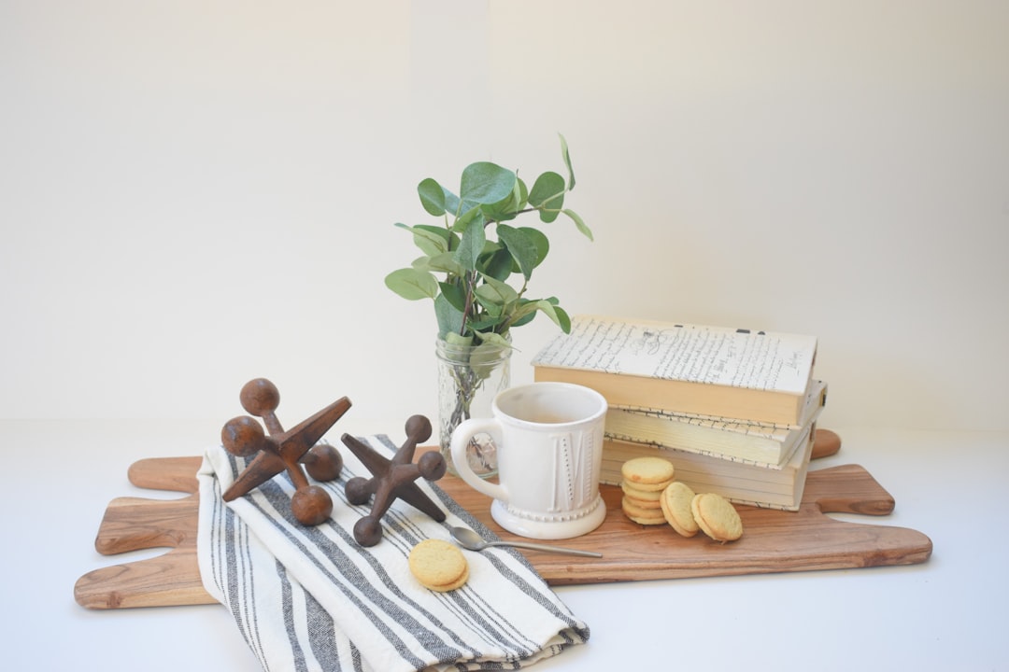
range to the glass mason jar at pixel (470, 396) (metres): 1.152
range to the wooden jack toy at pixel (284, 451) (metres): 1.086
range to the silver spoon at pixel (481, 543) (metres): 1.037
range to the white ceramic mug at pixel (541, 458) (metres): 1.042
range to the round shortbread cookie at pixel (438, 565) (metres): 0.985
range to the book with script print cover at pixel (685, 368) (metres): 1.112
